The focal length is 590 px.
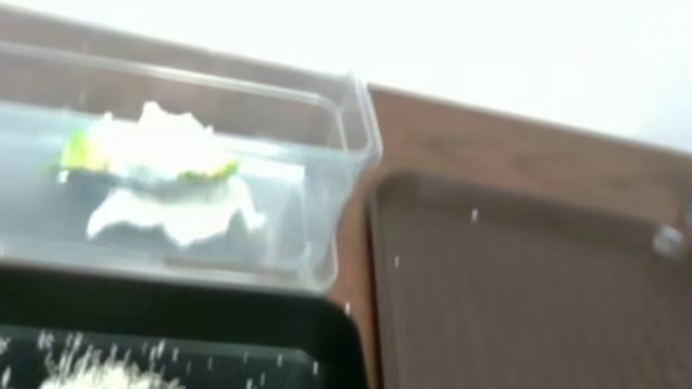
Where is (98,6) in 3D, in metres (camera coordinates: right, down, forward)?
(-0.248, -0.189, 0.574)

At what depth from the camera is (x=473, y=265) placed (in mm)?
436

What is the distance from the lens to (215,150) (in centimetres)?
31.6

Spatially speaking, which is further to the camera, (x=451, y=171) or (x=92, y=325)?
(x=451, y=171)

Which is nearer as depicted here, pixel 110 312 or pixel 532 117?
pixel 110 312

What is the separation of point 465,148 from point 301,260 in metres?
0.26

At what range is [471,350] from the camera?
1.210 ft

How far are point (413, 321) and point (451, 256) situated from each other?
0.08 m

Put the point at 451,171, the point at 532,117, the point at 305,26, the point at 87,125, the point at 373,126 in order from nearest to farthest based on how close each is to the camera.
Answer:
the point at 87,125, the point at 373,126, the point at 451,171, the point at 305,26, the point at 532,117

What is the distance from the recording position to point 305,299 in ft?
1.03

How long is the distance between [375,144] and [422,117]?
29.1 centimetres

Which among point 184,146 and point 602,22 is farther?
point 602,22

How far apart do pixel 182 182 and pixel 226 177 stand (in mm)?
25

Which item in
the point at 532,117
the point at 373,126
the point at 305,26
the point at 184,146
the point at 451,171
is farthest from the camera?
the point at 532,117

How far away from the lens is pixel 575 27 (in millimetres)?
613

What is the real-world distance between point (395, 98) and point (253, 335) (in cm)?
37.1

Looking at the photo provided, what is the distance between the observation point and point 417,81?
2.103 ft

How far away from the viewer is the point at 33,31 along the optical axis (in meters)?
0.38

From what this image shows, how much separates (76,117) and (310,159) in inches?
4.80

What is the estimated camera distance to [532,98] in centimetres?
65.8

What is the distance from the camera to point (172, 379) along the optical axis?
0.960ft

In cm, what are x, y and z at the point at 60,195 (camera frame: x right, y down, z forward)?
(-16.3, 0.0, 32.2)

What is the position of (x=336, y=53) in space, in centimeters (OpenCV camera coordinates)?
(-1.1, -14.6, 61.7)
